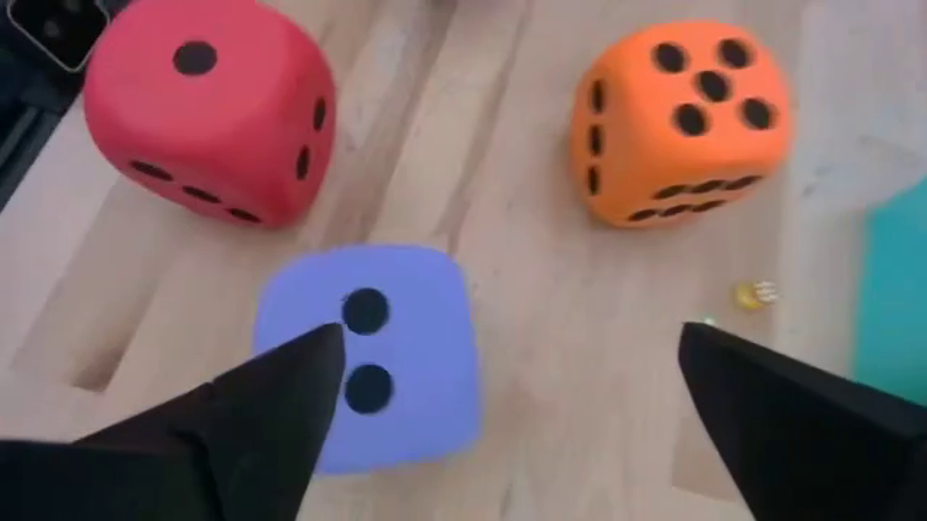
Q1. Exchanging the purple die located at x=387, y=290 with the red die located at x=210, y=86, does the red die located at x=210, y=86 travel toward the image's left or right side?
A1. Right

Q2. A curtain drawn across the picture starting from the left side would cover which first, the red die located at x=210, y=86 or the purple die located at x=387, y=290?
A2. The red die

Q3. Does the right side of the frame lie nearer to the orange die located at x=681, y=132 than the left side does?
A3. Yes

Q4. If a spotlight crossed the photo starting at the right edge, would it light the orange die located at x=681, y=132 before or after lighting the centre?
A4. Before

